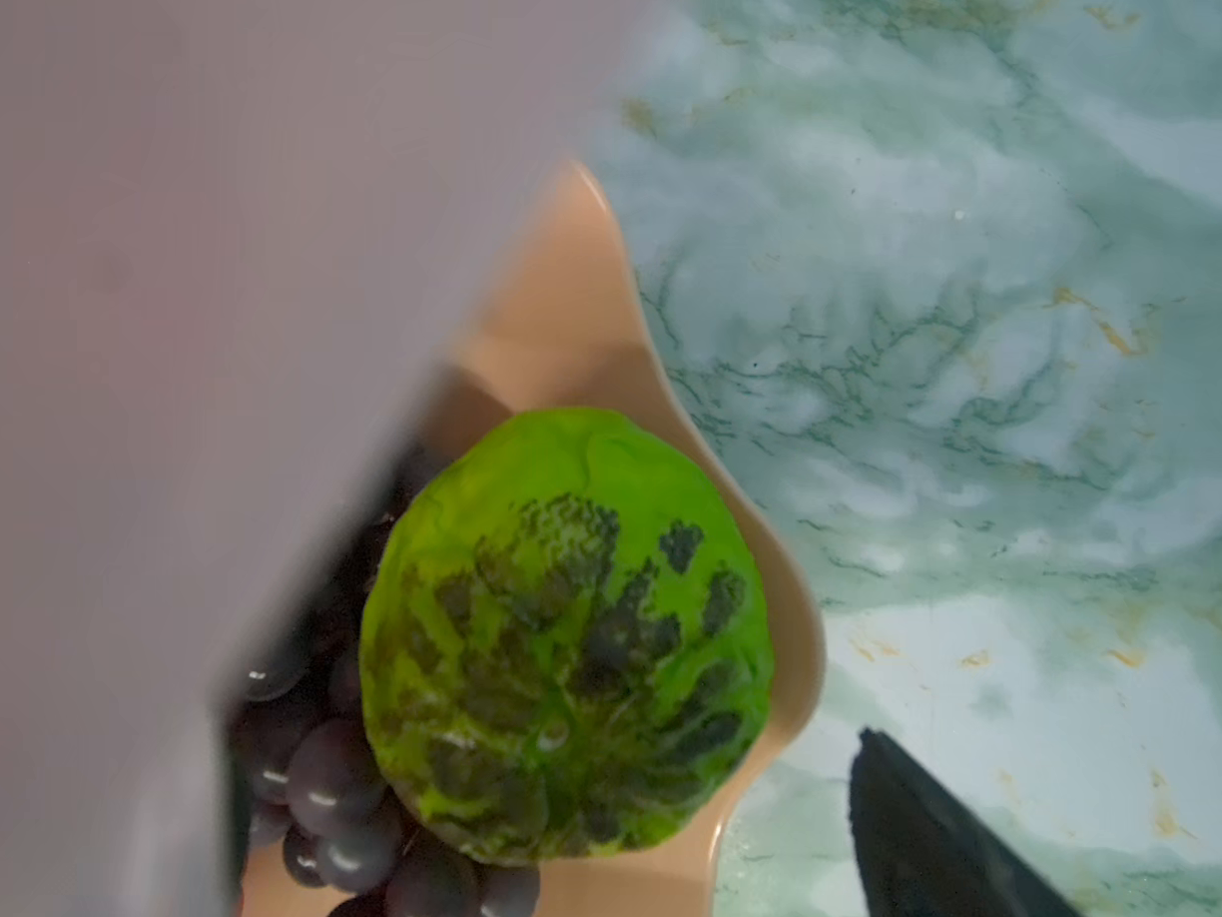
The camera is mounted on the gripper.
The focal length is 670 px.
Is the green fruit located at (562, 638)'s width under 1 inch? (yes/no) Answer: no
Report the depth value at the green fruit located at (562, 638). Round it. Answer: The green fruit located at (562, 638) is at a depth of 4 inches.
